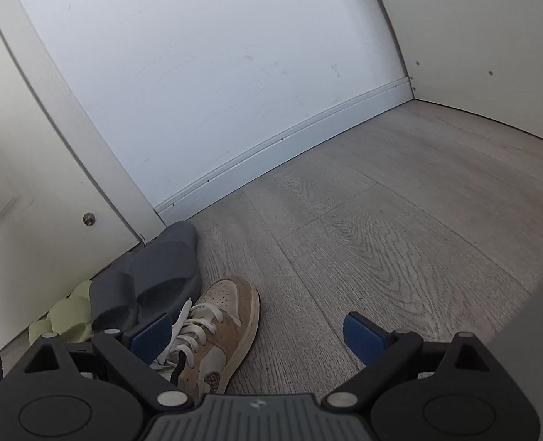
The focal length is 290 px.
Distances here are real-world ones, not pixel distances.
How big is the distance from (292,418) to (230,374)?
0.24m

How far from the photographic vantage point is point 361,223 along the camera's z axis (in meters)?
0.37

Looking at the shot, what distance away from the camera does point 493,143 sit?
373mm

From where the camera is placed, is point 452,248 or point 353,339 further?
point 452,248

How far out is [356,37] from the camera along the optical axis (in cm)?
56.7

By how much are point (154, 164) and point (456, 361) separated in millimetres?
595

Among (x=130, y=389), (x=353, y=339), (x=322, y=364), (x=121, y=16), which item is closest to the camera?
(x=130, y=389)

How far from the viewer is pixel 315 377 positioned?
230 mm

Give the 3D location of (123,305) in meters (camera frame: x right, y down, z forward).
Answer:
(-0.228, 0.128, 0.397)

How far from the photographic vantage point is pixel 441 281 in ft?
0.81

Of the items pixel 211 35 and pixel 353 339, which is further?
pixel 211 35

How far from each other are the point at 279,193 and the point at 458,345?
0.48m

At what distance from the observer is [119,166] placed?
20.72 inches

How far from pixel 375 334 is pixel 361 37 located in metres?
0.70

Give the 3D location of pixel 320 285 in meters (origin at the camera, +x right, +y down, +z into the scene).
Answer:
(0.055, 0.072, 0.319)

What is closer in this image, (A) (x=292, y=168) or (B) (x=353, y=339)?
(B) (x=353, y=339)

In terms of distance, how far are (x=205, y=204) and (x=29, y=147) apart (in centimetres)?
42.0

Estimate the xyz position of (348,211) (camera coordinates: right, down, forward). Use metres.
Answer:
(0.108, -0.013, 0.404)

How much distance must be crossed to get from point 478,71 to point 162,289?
71.2 centimetres

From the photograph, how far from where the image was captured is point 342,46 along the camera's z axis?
0.57 m

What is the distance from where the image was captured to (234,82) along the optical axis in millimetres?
544

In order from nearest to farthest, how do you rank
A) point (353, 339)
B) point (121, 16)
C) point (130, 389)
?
point (130, 389) → point (353, 339) → point (121, 16)

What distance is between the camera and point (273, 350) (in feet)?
0.90
